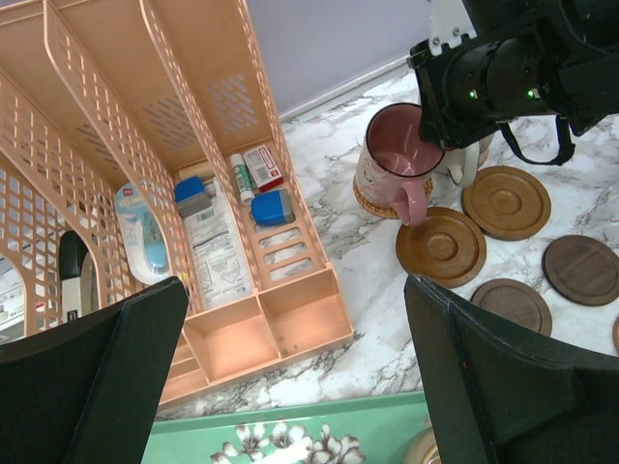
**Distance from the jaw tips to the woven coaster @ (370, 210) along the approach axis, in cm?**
27.3 centimeters forward.

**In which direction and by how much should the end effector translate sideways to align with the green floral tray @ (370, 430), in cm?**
6.8 centimeters right, more or less.

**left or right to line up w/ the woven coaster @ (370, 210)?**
The answer is right.

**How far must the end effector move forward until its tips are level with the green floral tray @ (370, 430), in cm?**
1.5 centimeters.

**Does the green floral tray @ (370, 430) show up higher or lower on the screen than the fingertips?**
In the image, the green floral tray @ (370, 430) appears lower than the fingertips.

